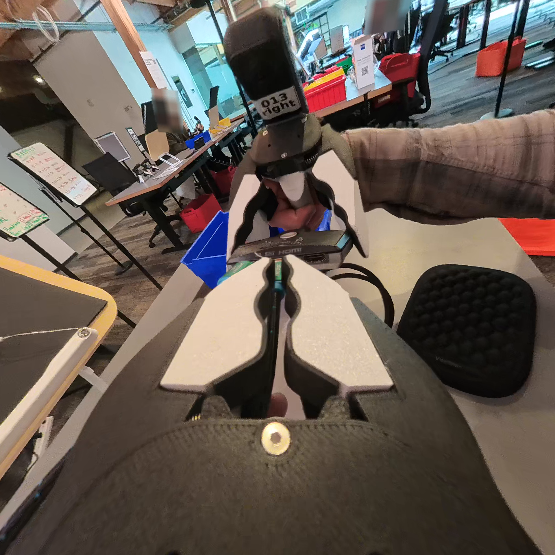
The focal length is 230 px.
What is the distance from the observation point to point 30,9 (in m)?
3.298

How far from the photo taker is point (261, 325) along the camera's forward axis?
8.1 cm

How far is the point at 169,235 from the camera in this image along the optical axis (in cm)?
251.5

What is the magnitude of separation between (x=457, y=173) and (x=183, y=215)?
280.8 cm

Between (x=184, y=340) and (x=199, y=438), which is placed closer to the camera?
(x=199, y=438)

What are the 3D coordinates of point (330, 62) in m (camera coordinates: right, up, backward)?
(0.890, 3.580, -3.884)

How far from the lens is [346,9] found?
4532 millimetres

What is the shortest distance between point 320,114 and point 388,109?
87.4 centimetres

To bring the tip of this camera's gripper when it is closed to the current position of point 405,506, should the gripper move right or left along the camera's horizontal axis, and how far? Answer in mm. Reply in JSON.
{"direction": "right", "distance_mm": 22}

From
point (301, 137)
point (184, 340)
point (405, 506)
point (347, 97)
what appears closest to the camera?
point (405, 506)

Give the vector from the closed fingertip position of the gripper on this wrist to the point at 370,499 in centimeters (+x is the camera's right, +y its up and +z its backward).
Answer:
(1.6, -5.0, 10.1)

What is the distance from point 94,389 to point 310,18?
7.276 meters

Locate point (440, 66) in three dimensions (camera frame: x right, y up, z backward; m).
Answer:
(2.941, 3.815, -4.212)

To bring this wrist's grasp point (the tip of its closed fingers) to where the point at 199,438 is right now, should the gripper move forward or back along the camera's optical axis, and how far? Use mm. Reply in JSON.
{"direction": "back", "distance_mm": 94}

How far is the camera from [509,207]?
0.272 m

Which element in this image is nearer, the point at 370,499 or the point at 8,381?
the point at 370,499

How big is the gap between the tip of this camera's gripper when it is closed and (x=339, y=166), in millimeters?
112

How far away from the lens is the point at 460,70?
366.7cm

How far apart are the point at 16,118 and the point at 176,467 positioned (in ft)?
26.654

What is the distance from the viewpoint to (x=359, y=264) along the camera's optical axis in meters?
0.446

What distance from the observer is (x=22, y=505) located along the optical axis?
0.300 feet

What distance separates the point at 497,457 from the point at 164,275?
254.5 centimetres

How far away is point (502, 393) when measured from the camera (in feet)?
0.775

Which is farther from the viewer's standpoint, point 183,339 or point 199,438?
point 183,339

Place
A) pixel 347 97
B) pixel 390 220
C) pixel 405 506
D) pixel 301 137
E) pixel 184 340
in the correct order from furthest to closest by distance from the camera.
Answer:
1. pixel 347 97
2. pixel 390 220
3. pixel 301 137
4. pixel 184 340
5. pixel 405 506

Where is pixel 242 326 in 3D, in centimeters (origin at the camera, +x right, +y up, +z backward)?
(-1.2, -1.7, -8.1)

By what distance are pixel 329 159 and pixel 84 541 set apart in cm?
23.3
